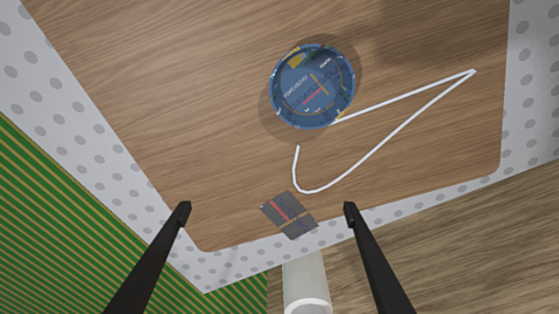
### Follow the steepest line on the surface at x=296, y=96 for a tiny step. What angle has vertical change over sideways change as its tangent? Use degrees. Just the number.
0

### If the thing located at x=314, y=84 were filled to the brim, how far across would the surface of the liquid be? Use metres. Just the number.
0.085

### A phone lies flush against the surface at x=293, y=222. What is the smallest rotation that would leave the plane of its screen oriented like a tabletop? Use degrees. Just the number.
0

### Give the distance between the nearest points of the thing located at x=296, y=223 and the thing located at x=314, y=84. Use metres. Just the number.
0.111

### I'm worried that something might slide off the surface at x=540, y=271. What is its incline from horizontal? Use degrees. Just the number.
90

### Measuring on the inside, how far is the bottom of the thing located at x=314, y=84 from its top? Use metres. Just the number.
0.024

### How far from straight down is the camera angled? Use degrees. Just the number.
30

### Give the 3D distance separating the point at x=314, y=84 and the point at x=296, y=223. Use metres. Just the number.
0.215

